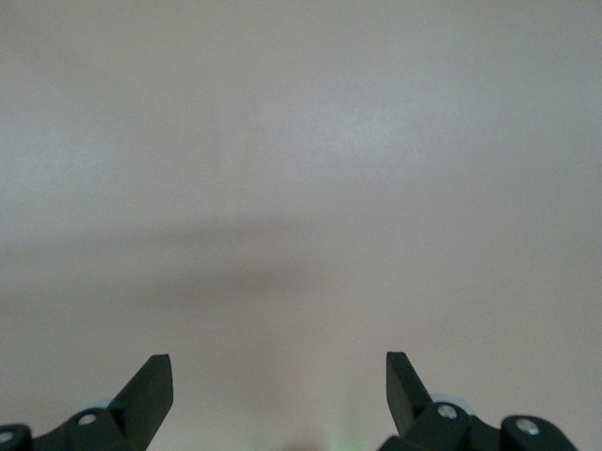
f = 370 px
pixel x=579, y=337 distance from viewpoint = 67 centimetres
dist pixel x=444, y=29 to pixel x=179, y=311 = 66 centimetres
measured depth of pixel x=28, y=303 = 67 centimetres
range to pixel x=241, y=334 = 67 centimetres
pixel x=28, y=303 / pixel x=241, y=334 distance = 40 centimetres
pixel x=476, y=33 z distance from camera = 58 centimetres
distance from camera to pixel x=329, y=238 = 64 centimetres
